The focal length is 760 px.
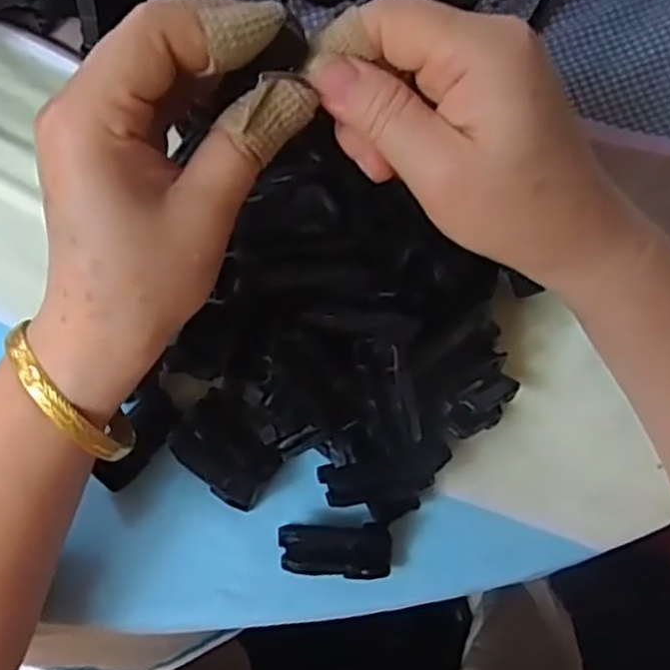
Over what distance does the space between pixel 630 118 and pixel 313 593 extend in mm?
307

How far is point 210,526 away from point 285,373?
8.8cm

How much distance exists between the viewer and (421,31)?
22.7cm

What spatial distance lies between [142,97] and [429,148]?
0.084 meters

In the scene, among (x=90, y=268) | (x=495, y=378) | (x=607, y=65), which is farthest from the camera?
(x=607, y=65)

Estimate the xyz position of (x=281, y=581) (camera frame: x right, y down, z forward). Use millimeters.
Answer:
(-23, 105, 316)

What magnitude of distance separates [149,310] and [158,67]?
0.225 ft

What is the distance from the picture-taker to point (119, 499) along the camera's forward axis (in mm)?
325

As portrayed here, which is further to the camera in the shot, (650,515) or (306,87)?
(650,515)

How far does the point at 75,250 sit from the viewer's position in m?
0.217

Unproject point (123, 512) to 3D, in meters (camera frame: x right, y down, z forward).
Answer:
(-0.093, 0.078, 0.325)

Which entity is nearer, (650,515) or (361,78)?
(361,78)

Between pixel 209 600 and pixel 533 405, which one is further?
pixel 533 405

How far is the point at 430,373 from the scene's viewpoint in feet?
1.004

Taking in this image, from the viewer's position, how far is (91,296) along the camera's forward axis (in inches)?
8.73

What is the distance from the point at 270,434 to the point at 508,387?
110 millimetres

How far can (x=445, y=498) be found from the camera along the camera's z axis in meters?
0.341

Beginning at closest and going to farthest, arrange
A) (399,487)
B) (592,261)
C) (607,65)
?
1. (592,261)
2. (399,487)
3. (607,65)

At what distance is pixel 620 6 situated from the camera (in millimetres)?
455

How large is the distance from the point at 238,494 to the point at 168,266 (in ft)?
0.424

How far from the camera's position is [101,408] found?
9.64 inches

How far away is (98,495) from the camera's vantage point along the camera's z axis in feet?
1.064

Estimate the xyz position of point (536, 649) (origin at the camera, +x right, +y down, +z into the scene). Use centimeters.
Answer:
(13.5, 21.2, 50.8)
